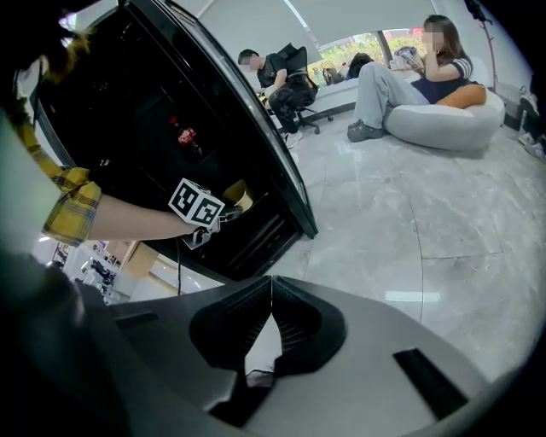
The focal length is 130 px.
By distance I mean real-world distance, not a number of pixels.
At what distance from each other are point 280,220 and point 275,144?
290 millimetres

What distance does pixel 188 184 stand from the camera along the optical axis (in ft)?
0.78

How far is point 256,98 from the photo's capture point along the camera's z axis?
0.29 metres

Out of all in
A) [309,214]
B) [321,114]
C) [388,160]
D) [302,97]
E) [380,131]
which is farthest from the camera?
[321,114]

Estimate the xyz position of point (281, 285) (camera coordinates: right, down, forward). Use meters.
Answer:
(0.006, 0.055, 0.093)

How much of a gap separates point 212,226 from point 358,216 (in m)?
0.53

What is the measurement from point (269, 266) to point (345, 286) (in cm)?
30.0

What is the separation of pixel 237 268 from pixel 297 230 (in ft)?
0.96

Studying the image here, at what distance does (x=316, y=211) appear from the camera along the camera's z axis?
0.61 m

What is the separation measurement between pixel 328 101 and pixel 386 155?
49.50 inches

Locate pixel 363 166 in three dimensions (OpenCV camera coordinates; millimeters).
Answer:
(500, -275, 613)

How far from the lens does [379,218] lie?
0.42 meters

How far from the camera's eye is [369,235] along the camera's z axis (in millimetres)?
407

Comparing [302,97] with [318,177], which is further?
[302,97]

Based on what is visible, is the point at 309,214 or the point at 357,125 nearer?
the point at 309,214

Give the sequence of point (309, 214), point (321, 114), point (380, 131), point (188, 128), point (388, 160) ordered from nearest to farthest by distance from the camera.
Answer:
point (188, 128)
point (309, 214)
point (388, 160)
point (380, 131)
point (321, 114)

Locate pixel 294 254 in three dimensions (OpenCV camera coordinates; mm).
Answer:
(86, 166, 527)

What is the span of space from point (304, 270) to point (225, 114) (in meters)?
0.53

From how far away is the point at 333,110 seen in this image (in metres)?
1.30

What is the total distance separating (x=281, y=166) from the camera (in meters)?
0.31

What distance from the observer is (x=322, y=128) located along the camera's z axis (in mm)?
1213

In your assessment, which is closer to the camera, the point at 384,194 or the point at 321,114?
the point at 384,194

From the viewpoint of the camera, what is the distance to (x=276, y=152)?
0.951 feet
